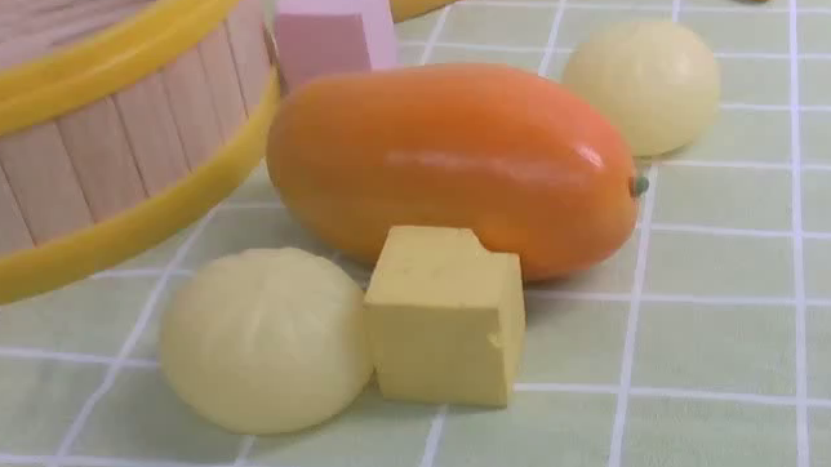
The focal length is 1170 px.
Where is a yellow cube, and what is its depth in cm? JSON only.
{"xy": [443, 312], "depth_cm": 28.7}
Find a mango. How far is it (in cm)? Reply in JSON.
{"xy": [450, 163], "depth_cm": 31.1}
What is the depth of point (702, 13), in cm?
46.9
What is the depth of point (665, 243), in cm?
35.8
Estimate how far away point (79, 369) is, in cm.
32.6
